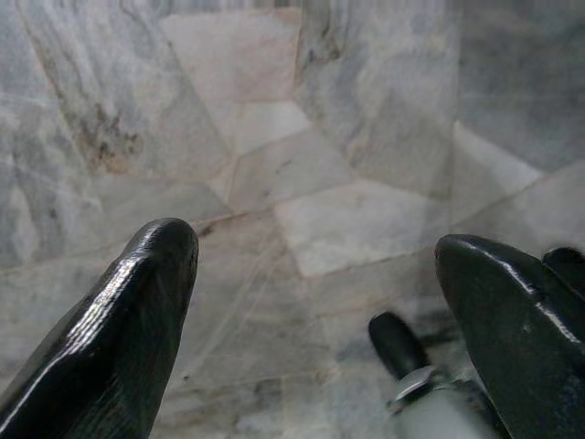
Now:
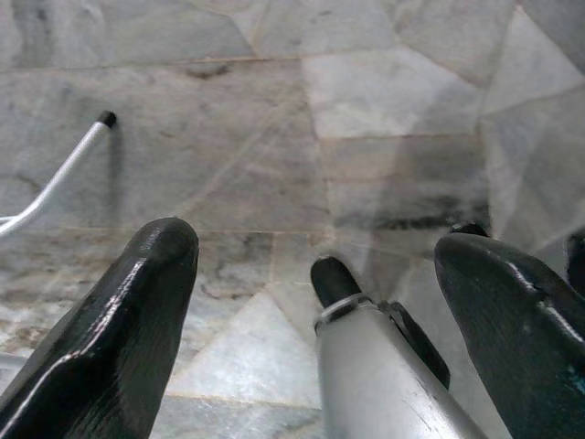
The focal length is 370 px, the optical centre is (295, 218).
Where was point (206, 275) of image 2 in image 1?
[223, 431]
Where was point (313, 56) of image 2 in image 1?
[284, 202]
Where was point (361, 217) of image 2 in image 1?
[360, 347]
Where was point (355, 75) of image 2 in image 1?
[324, 212]
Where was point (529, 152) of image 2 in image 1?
hidden
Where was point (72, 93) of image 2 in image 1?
[83, 275]
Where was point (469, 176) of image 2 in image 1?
hidden
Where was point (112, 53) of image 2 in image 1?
[112, 234]
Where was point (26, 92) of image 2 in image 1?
[45, 282]
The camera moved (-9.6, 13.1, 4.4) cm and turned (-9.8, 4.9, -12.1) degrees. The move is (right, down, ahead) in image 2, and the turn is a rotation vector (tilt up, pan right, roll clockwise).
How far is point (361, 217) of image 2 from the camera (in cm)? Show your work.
Same point in image 1: (360, 347)
Lens distortion: small
Without the rotation = (360, 347) rotated by (9.8, -4.9, 12.1) degrees = (305, 286)
Parallax in y = 286 − 217 = 69 px
Pixels from centre = 286 − 218 = 68 px
Depth = (focal length × move down − pixels from centre × move ahead) / parallax = (370 × 13.1 − 68 × 4.4) / 69 = (4847 − 299.2) / 69 = 4547.8 / 69 = 65.9 cm
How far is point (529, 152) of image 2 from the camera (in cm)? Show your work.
Same point in image 1: hidden, so can't triangulate
Estimated depth ≈ 62.7 cm
